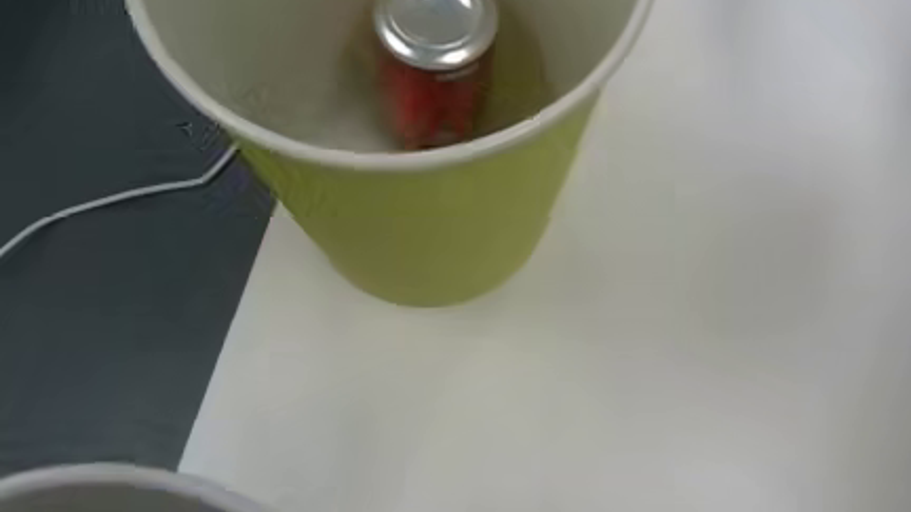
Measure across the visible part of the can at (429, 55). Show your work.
Real size: about 6.0 cm
Endpoints: (381, 62), (491, 47)
Size in pixels = sqrt((491 - 381)^2 + (62 - 47)^2) = 111 px
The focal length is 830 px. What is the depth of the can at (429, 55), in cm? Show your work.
Distance = focal length * real size / size in pixels = 830 * 6.0 / 111 = 44.9 cm
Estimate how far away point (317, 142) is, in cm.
49.1
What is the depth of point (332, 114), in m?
0.496
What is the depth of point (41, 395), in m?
1.263
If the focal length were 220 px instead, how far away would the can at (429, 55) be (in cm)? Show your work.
Distance = focal length * real size / size in pixels = 220 * 6.0 / 111 = 11.9 cm
